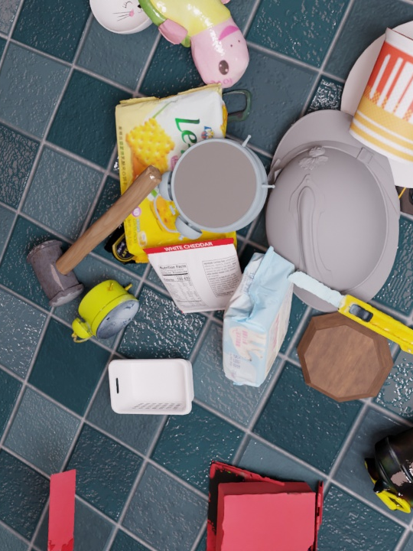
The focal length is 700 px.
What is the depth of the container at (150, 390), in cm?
104.7
